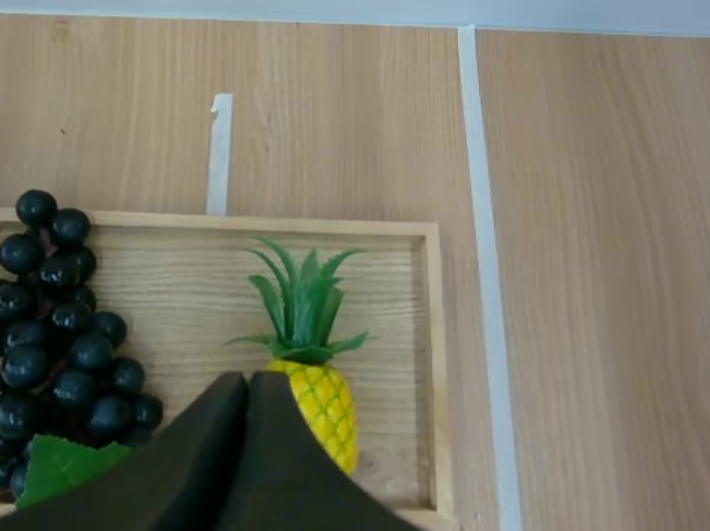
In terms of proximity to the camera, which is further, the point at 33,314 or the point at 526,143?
the point at 526,143

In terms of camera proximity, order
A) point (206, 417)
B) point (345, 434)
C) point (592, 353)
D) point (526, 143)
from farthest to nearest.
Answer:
point (526, 143) → point (592, 353) → point (345, 434) → point (206, 417)

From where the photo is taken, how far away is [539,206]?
371 millimetres

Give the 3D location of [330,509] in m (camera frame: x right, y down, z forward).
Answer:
(-0.003, 0.026, 0.063)

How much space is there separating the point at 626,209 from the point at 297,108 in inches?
8.61

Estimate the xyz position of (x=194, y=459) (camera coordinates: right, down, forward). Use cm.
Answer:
(-2.1, 2.5, 7.5)

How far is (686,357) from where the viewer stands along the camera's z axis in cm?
35.5

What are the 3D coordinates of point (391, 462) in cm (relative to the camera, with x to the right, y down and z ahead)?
(1.9, 10.4, 31.4)

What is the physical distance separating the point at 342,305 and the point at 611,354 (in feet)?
0.53

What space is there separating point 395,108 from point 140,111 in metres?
0.17

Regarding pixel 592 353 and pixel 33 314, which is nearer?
pixel 33 314

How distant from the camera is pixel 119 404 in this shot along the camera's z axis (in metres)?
0.27

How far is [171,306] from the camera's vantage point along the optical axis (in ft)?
1.06

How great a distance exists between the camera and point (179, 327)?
1.049ft

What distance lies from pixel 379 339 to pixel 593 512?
0.15 metres

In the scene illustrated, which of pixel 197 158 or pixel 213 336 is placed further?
pixel 197 158

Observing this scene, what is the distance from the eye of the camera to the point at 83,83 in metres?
0.36

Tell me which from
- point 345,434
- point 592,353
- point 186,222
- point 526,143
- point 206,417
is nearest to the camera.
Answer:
point 206,417

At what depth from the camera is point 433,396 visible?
311mm

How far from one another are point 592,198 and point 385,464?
0.21m

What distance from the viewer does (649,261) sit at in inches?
14.50

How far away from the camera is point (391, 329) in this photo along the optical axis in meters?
0.33

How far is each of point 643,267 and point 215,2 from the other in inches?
12.61
